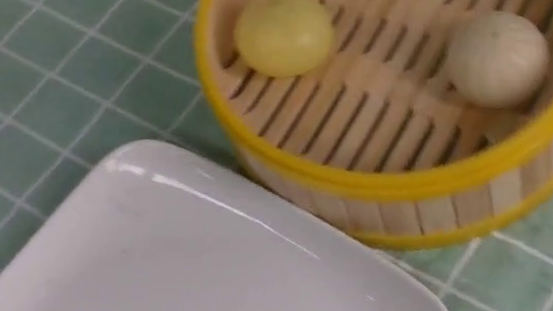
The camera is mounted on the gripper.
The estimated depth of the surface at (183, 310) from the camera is 49.3 cm.
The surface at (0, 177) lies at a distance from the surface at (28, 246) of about 7.3 cm.
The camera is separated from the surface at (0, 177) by 57.4 cm.
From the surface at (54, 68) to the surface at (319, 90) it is 19.2 cm.
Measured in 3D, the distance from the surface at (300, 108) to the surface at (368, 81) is 4.1 cm.
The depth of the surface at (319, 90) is 52.3 cm.
